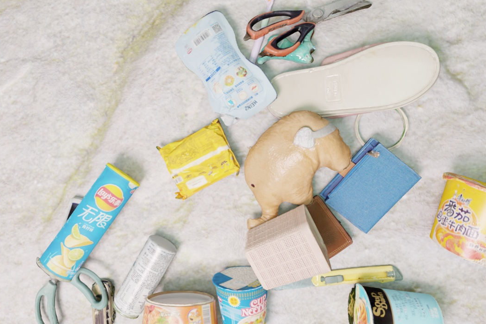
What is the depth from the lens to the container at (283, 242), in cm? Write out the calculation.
Opposite edges: (251, 267), (320, 235)
Physical size across the view ≈ 12.2 cm
Apparent size = √((320 - 251)² + (267 - 235)²) = 76 px
Focal length ≈ 420 px
Depth = focal length × physical size / apparent size = 420 × 12.2 / 76 = 67.4 cm
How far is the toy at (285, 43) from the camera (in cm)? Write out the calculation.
Opposite edges: (257, 60), (313, 59)
Physical size across the view ≈ 9.7 cm
Apparent size = √((313 - 257)² + (60 - 59)²) = 56 px
Depth = focal length × physical size / apparent size = 420 × 9.7 / 56 = 72.7 cm
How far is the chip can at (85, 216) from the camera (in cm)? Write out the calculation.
Opposite edges: (124, 173), (50, 276)
Physical size across the view ≈ 22.5 cm
Apparent size = √((124 - 50)² + (276 - 173)²) = 127 px
Depth = focal length × physical size / apparent size = 420 × 22.5 / 127 = 74.4 cm
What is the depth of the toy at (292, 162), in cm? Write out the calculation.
Opposite edges: (247, 227), (348, 145)
Physical size across the view ≈ 21.8 cm
Apparent size = √((348 - 247)² + (227 - 145)²) = 130 px
Depth = focal length × physical size / apparent size = 420 × 21.8 / 130 = 70.4 cm
